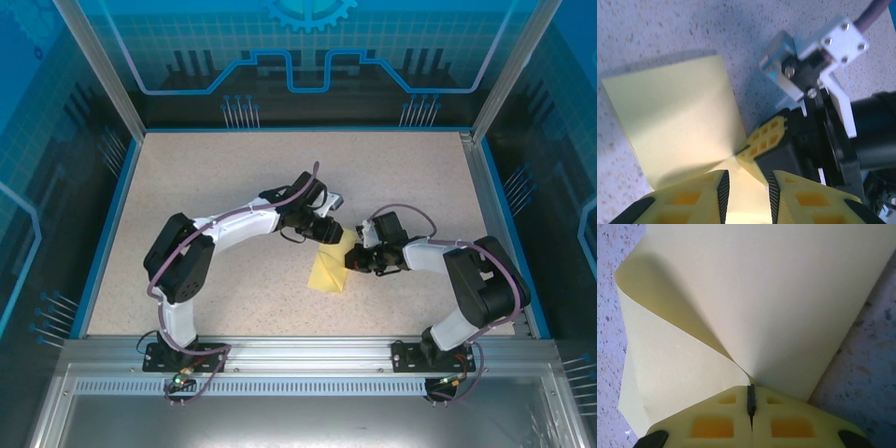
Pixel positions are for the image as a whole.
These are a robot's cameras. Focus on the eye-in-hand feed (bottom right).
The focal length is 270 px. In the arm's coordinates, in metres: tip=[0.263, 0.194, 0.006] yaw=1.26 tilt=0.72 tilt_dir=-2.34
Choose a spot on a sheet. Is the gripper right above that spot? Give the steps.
Sheet: pixel (789, 234)
Where the gripper would land: (756, 398)
Offset right in the image: about 0.014 m
Offset up in the image: about 0.055 m
Image right, in the arm's axes = (cos(yaw), sin(yaw)) = (cos(1.26), sin(1.26)) = (0.306, 0.952)
Image up, in the arm's axes = (-sin(yaw), cos(yaw)) = (-0.952, 0.306)
Move = offset right * image right + offset up * image up = 0.014 * (0.306, 0.952) + 0.055 * (-0.952, 0.306) = (-0.048, 0.030) m
Target = tip + move = (0.263, 0.194) + (-0.048, 0.030) = (0.215, 0.224) m
Length of the move = sqrt((-0.048)^2 + 0.030^2) = 0.057 m
Lined up (within 0.02 m)? 0.057 >= 0.02, so no
